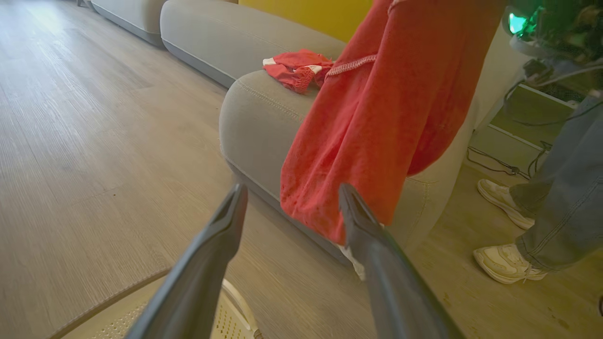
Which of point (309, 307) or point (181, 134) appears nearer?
point (309, 307)

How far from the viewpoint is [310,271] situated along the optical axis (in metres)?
0.583

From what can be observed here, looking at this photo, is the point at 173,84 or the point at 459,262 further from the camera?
the point at 173,84

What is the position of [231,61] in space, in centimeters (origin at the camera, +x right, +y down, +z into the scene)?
(-33.0, -49.4, 111.9)

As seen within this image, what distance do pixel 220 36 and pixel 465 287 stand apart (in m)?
1.378

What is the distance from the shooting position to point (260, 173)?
1.940ft

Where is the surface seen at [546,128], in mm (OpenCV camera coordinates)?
(1406, -192, 1229)

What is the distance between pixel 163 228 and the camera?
0.585m

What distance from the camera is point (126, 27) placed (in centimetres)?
167.0

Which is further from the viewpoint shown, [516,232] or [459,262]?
[516,232]

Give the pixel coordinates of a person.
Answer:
[560, 212]

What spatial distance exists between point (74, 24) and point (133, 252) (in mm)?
2120

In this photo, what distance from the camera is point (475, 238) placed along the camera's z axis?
80.5 centimetres

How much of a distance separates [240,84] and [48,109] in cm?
86.9

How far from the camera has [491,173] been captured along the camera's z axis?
1.222 metres

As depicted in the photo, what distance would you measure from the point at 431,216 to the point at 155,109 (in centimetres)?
109.4

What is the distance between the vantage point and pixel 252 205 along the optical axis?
0.705 meters

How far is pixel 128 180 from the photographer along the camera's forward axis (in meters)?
0.674
